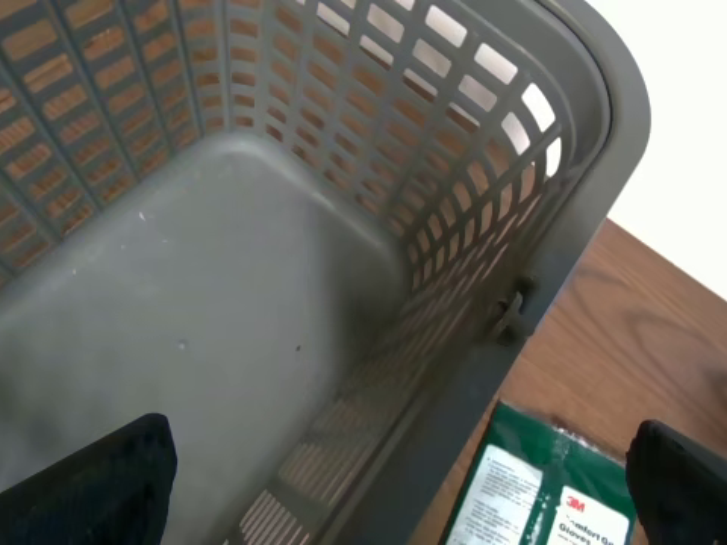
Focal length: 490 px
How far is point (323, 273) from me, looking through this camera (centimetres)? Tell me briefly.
Roughly 44.8 cm.
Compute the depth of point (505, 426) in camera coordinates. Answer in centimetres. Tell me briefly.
Around 42.2 cm.
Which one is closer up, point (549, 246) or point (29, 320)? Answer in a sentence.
Point (549, 246) is closer.
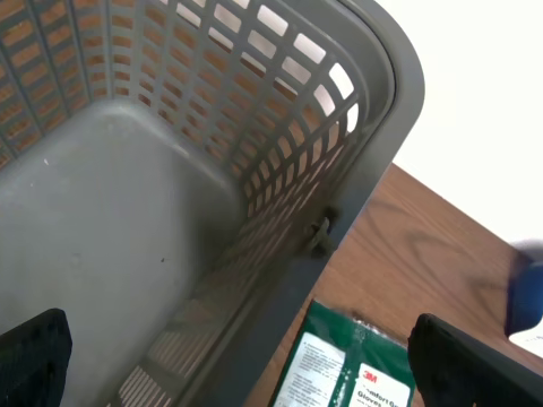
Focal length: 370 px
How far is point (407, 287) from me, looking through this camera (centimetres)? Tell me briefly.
Roughly 51.1 cm.
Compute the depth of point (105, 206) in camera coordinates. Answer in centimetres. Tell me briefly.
Around 40.6 cm.
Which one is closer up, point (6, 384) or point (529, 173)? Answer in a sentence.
Point (6, 384) is closer.
